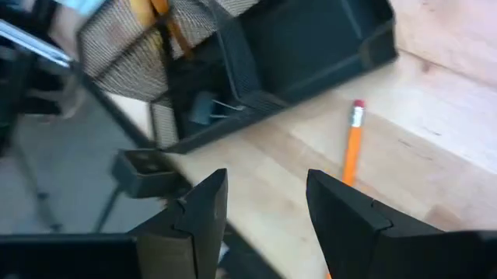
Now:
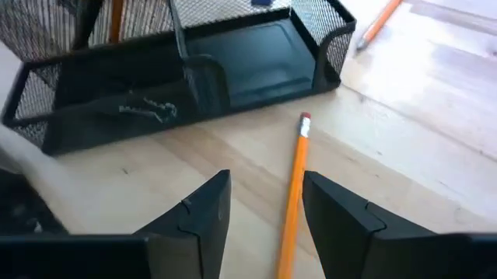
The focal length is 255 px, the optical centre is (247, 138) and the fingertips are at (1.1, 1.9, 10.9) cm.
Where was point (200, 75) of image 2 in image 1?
[250, 108]
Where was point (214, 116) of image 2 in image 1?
[278, 110]
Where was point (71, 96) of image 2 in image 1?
[182, 108]
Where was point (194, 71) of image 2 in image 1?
[246, 106]
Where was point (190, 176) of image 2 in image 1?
[270, 164]
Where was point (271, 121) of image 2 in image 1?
[327, 108]
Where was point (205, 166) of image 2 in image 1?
[279, 156]
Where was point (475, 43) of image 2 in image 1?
out of view
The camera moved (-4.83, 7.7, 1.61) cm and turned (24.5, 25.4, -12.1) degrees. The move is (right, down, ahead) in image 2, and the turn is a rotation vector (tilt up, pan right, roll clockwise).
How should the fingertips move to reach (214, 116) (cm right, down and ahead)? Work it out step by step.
Match in image 1: (278, 110)
Lens distortion: small
Without the rotation = (278, 110) rotated by (-24.5, -25.4, 12.1) degrees = (153, 219)
Disparity in y = 219 - 116 = 103 px
Pixels from centre = 219 - 138 = 81 px
Depth = (focal length × move down - pixels from centre × move ahead) / disparity = (255 × 7.7 - 81 × 1.61) / 103 = (1963.5 - 130.41) / 103 = 1833.09 / 103 = 17.8 cm
Right of the camera = (x - centre x) × depth / focal length = (214 - 247) × 17.8 / 255 = -2.3 cm
Down from the camera = (y - centre y) × depth / focal length = (116 - 138) × 17.8 / 255 = -1.5 cm
From the fingertips = (right, down, depth) - fingertips = (-2.3, -1.5, 17.8) - (1.1, 1.9, 10.9) = (-3.4, -3.4, 6.9) cm
Is that point where the fingertips would close? no
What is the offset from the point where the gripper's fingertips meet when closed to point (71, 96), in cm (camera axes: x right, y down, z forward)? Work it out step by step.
Match in image 1: (182, 108)
Lens distortion: small
Without the rotation = (182, 108) rotated by (-24.5, -25.4, 12.1) degrees = (27, 195)
Disparity in y = 195 - 96 = 99 px
Pixels from centre = 195 - 138 = 57 px
Depth = (focal length × move down - pixels from centre × move ahead) / disparity = (255 × 7.7 - 57 × 1.61) / 99 = (1963.5 - 91.77) / 99 = 1871.73 / 99 = 18.9 cm
Right of the camera ≈ -13.2 cm
Down from the camera ≈ -3.1 cm
From the fingertips = (right, down, depth) - fingertips = (-13.2, -3.1, 18.9) - (1.1, 1.9, 10.9) = (-14.3, -5.0, 8.0) cm
Is that point where the fingertips would close? no
